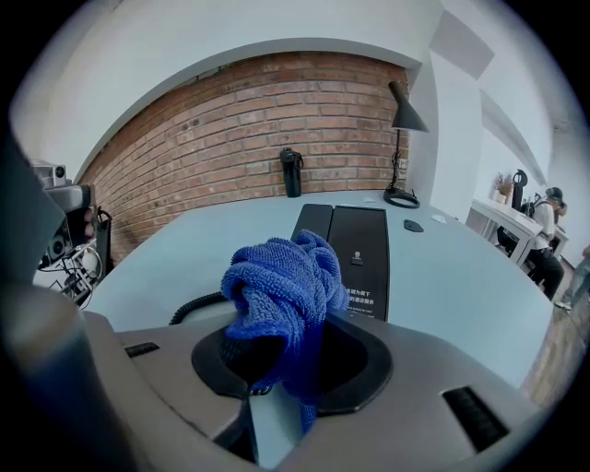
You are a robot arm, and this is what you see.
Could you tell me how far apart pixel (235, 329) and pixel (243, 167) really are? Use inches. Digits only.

27.7

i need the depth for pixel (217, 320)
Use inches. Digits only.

2.7

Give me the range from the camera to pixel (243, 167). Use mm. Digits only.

617

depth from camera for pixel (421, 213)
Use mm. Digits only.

381

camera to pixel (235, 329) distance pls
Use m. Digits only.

0.062

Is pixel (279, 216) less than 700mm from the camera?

Yes.

